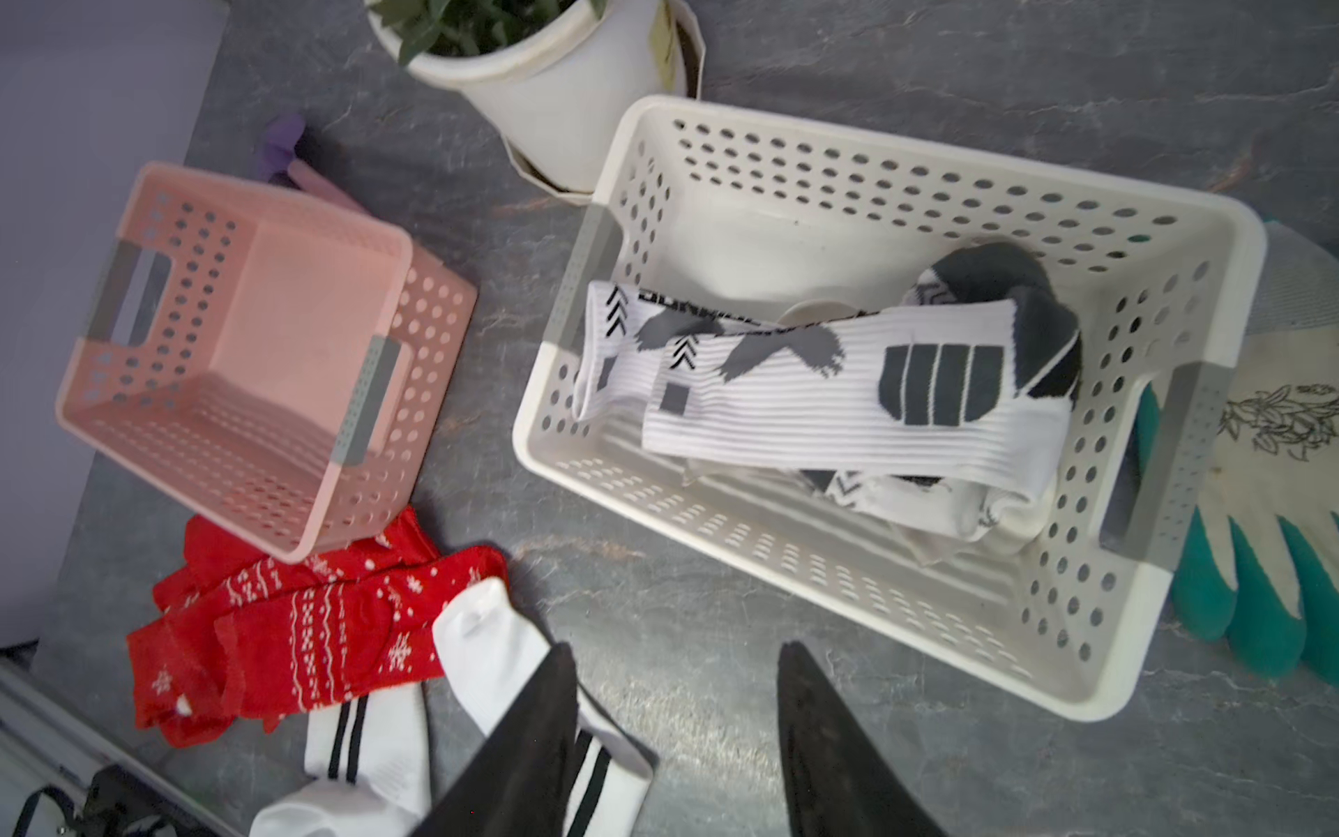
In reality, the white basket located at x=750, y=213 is 20.8 cm wide.
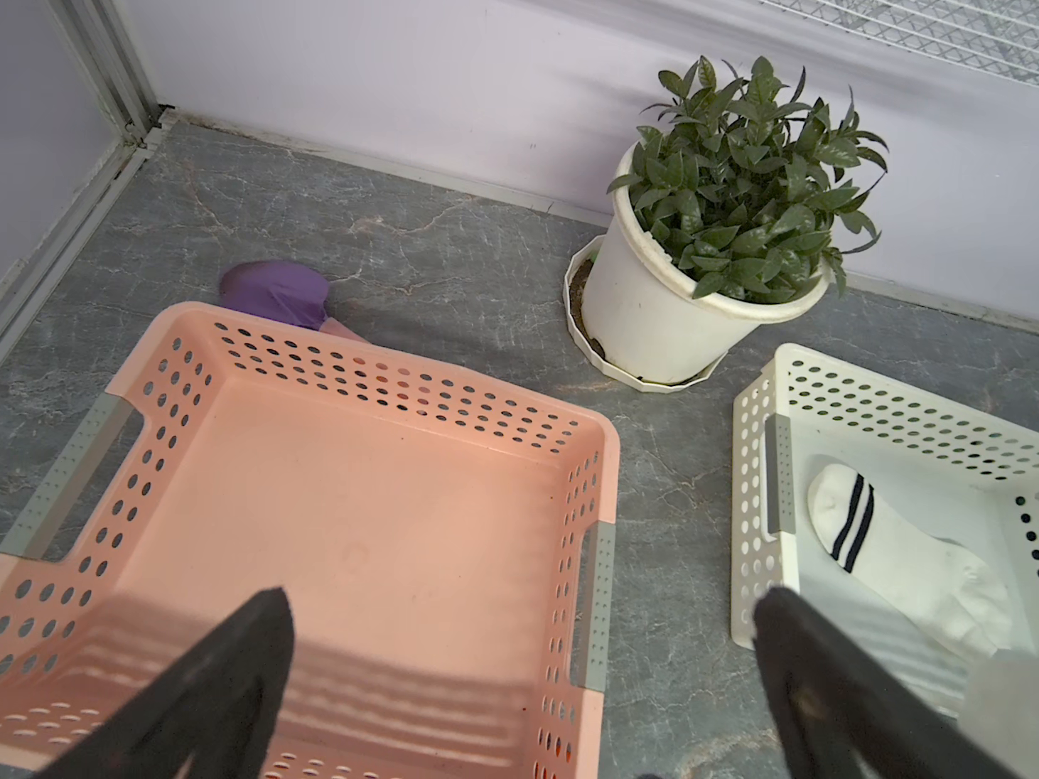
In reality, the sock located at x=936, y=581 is 6.4 cm wide.
